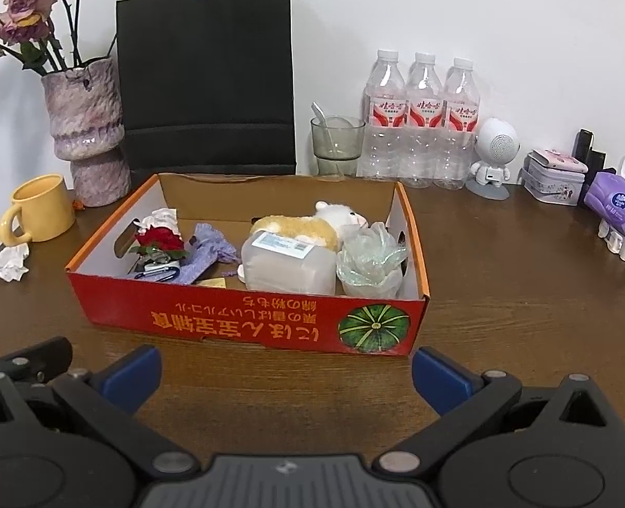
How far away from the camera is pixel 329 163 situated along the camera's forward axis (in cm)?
59.5

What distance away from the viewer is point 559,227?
0.545m

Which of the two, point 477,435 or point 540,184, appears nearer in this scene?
point 477,435

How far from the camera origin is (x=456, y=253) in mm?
479

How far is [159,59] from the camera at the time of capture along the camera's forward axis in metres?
0.457

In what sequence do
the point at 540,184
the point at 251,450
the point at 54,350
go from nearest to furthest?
the point at 54,350 → the point at 251,450 → the point at 540,184

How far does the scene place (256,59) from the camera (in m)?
0.460

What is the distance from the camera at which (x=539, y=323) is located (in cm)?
36.8

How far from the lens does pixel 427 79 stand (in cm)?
54.7

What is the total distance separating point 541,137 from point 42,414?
31.67 inches

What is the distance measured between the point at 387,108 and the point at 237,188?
10.27 inches

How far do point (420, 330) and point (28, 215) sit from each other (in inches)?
21.74

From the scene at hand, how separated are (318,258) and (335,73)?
0.381m

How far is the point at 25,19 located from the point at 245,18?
0.294 m

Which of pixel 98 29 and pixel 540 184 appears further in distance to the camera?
pixel 540 184

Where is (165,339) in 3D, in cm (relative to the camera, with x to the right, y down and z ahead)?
(-14.2, 8.3, 34.7)

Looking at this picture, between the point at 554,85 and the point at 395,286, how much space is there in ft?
1.830

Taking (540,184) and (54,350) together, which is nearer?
(54,350)

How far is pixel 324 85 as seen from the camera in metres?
0.591

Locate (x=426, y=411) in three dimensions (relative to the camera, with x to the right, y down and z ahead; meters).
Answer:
(0.094, 0.127, 0.286)

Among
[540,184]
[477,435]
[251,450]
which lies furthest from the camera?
[540,184]

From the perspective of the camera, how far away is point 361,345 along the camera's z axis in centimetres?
32.9

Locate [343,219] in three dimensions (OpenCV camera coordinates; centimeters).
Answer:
(3.6, -4.0, 44.4)
